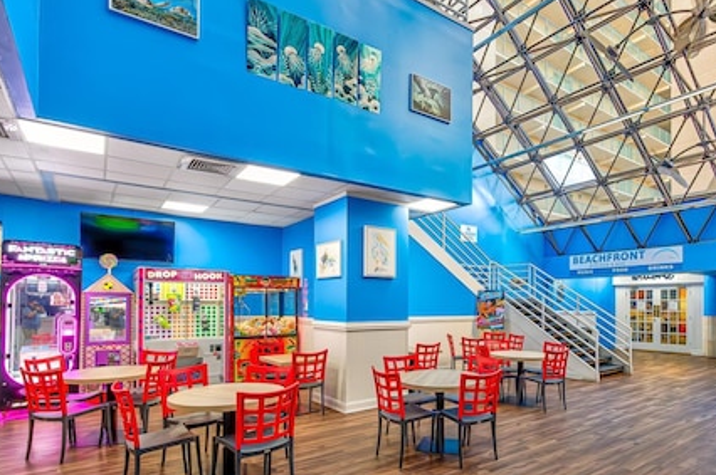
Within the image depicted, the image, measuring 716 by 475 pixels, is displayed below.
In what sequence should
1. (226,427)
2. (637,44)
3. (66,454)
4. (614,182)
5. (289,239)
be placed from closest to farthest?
(226,427) < (66,454) < (289,239) < (614,182) < (637,44)

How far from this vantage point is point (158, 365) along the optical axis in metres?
5.20

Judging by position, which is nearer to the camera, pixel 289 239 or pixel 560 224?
pixel 289 239

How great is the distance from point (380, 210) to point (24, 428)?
16.9ft

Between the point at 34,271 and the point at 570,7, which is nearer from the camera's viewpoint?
the point at 34,271

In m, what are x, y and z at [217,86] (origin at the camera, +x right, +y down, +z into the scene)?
(-1.42, -1.55, 5.26)

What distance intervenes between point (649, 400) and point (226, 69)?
24.8ft

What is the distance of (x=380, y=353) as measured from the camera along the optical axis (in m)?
6.66

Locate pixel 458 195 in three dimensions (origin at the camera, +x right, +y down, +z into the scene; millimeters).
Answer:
(1559, -620, 6943)

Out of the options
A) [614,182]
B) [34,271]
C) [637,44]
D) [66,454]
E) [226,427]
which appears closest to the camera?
[226,427]

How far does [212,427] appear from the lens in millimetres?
5597

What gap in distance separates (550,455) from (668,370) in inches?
300

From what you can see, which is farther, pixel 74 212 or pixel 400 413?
pixel 74 212

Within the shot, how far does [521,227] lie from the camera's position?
48.6 feet

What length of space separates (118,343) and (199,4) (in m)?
4.58

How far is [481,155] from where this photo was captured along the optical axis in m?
13.9

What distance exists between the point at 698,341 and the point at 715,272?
8.61ft

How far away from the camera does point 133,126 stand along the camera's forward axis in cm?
480

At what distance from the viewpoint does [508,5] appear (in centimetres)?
1024

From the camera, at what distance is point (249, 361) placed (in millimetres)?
7151

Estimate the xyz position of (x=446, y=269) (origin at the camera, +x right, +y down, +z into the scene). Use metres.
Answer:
(1.97, 0.72, 9.82)

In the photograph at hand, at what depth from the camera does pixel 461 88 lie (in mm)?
7241

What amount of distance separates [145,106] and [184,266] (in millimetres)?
4046
